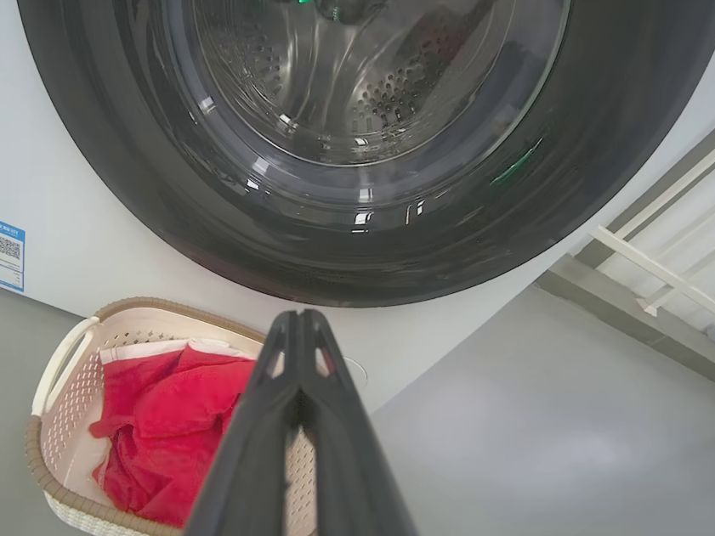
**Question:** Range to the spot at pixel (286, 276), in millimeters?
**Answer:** That's 418 millimeters.

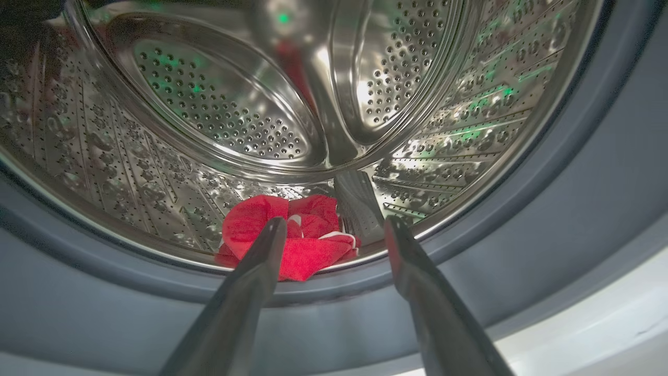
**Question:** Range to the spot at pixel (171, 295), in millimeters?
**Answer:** That's 186 millimeters.

